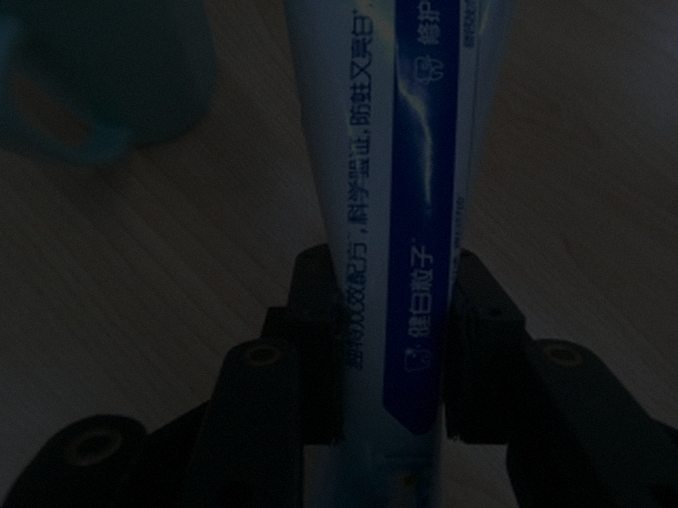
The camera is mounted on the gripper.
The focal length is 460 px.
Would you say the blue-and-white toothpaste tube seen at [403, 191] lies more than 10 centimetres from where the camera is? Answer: No.
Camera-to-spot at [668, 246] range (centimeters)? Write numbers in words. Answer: Twenty centimetres.
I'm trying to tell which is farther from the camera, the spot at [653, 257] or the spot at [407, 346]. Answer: The spot at [653, 257].
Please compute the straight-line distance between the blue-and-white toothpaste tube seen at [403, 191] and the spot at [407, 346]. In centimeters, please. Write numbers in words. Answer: Three centimetres.
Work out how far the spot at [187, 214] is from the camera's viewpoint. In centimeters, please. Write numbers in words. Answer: Twenty-one centimetres.
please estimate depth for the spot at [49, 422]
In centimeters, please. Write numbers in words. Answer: Nineteen centimetres.
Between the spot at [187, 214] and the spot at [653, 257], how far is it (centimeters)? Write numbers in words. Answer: Twenty-one centimetres.
